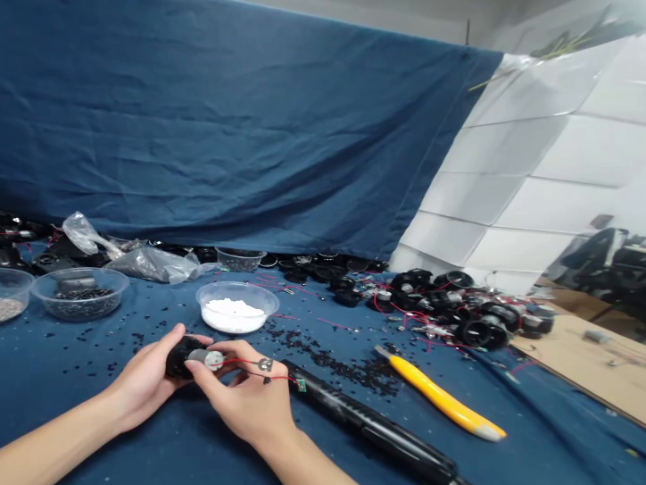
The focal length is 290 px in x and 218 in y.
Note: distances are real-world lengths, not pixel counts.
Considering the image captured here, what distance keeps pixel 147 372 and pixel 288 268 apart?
563mm

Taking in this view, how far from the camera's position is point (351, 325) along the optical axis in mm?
559

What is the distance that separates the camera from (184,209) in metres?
0.599

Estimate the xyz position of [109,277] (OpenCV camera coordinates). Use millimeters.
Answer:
(-409, 87, 462)

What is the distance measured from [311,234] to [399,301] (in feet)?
0.961

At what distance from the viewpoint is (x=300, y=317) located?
534 millimetres

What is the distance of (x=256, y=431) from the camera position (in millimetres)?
220

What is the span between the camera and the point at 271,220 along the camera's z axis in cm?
74.8

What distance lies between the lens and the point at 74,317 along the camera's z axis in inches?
12.85

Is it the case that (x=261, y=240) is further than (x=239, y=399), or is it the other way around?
(x=261, y=240)

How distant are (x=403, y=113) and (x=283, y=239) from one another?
424 mm

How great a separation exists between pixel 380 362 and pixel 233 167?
0.554 meters

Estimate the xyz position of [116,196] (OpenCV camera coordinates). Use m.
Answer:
(-0.440, -0.141, 0.540)

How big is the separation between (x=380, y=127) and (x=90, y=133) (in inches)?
23.52

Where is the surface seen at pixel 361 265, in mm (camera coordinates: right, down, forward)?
(105, 94, 922)

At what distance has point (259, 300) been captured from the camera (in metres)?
0.490

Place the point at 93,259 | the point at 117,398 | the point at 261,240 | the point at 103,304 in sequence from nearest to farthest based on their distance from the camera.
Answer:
1. the point at 117,398
2. the point at 103,304
3. the point at 93,259
4. the point at 261,240

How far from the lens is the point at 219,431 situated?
9.93 inches

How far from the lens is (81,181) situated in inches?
19.60

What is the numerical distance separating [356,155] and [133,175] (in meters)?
0.496

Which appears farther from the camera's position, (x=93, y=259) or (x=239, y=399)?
(x=93, y=259)

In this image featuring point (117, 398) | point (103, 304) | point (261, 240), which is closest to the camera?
point (117, 398)
